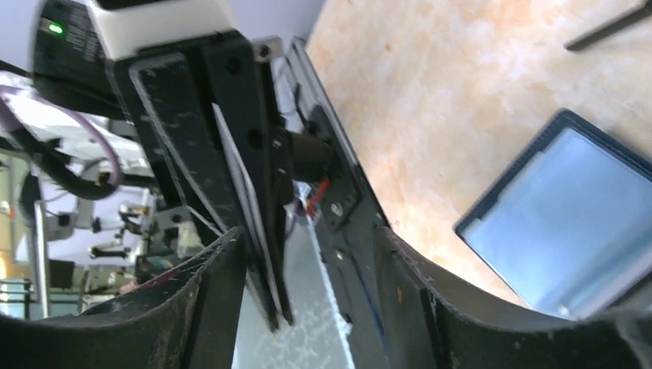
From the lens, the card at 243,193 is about 17 cm away.
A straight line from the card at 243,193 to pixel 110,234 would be 313 cm long.
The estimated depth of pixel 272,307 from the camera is 16 cm.
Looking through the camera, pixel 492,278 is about 27 cm away.
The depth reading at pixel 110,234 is 283 cm.
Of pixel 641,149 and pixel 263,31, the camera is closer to pixel 641,149.
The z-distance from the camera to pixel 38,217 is 59 cm.
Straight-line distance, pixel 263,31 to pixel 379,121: 36 cm.
